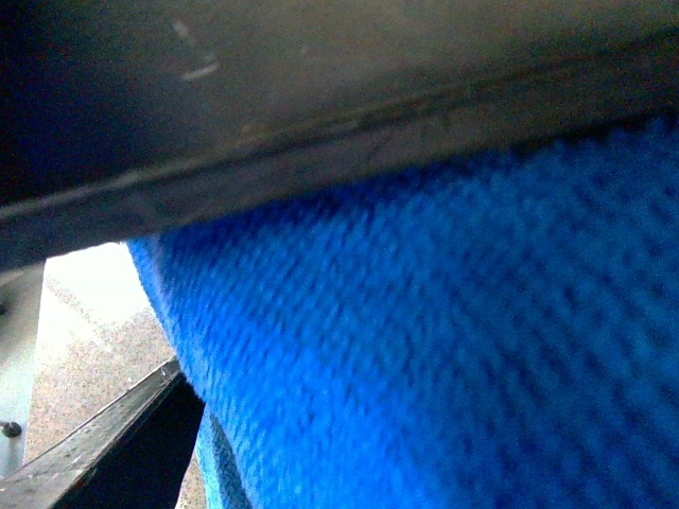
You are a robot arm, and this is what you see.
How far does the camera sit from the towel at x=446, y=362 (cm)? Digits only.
5.3

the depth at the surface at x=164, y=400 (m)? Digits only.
0.078

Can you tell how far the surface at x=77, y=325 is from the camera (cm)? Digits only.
64.2

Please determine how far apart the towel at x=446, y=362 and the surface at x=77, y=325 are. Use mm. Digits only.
725

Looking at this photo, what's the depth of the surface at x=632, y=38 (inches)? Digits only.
2.1

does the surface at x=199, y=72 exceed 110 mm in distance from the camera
No.

